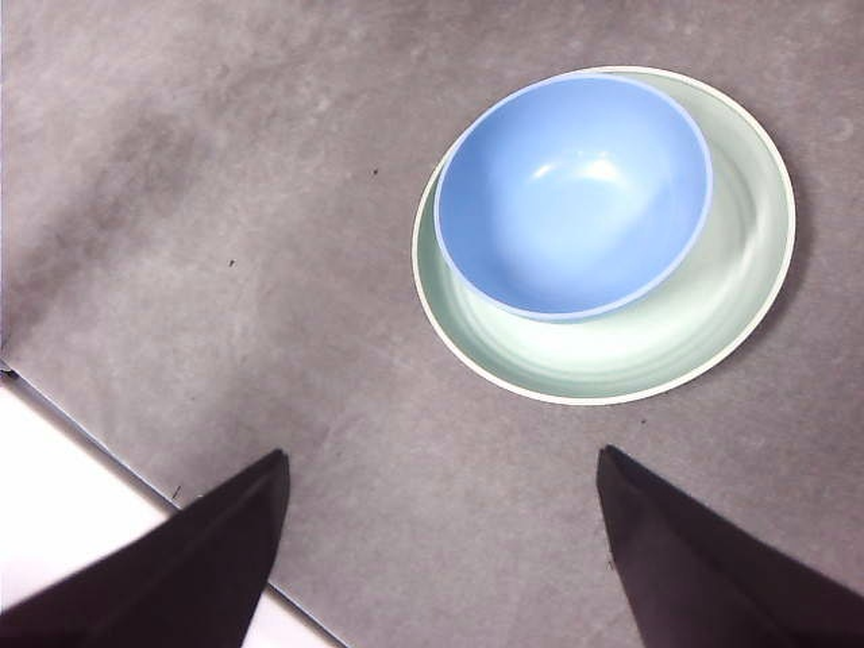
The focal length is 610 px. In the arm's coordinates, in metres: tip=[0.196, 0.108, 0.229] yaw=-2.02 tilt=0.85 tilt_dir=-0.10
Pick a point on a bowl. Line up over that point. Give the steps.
Bowl: pixel (575, 189)
Where the gripper would land: (595, 541)
Offset right in the image ≈ 0.009 m (measured in the arm's xy plane; from this camera angle, the point appears left of the landing spot)
Offset up in the image ≈ 0.201 m
Image right, in the arm's axes = (cos(yaw), sin(yaw)) = (cos(-2.02), sin(-2.02)) = (-0.434, -0.901)
Image up, in the arm's axes = (-sin(yaw), cos(yaw)) = (0.901, -0.434)
Move = offset right * image right + offset up * image up = 0.009 * (-0.434, -0.901) + 0.201 * (0.901, -0.434) = (0.177, -0.095) m
Target = tip + move = (0.196, 0.108) + (0.177, -0.095) = (0.373, 0.013) m
Length of the move = sqrt(0.177^2 + (-0.095)^2) = 0.201 m
Lined up before moving (within 0.02 m)? 0.201 >= 0.02, so no
